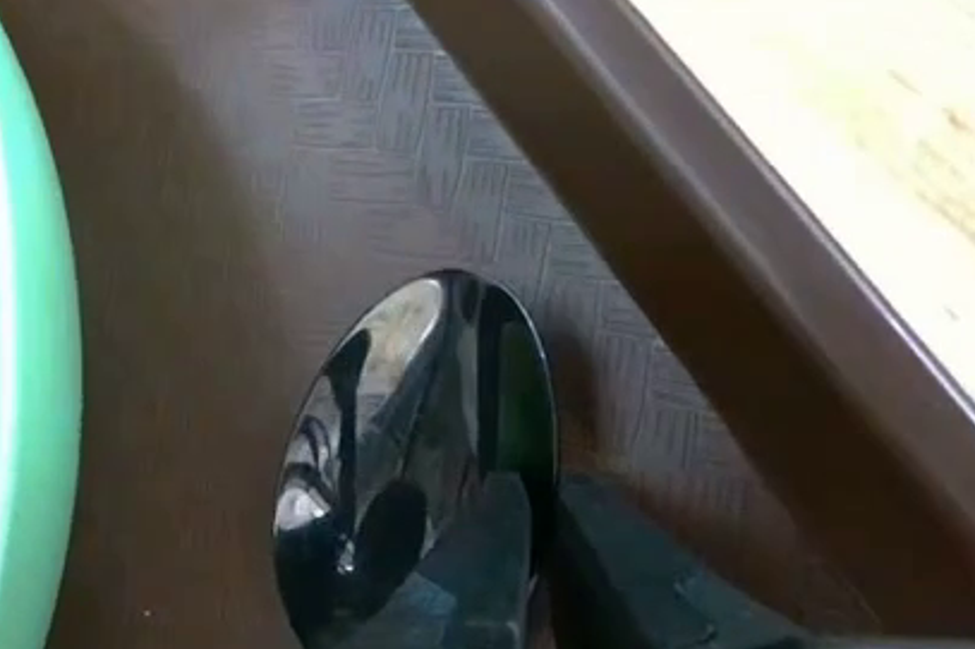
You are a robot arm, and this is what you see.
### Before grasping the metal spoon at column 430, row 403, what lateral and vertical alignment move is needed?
Left 1.4 centimeters, up 1.0 centimeters.

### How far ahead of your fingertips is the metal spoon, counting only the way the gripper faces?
Approximately 1.1 centimeters.

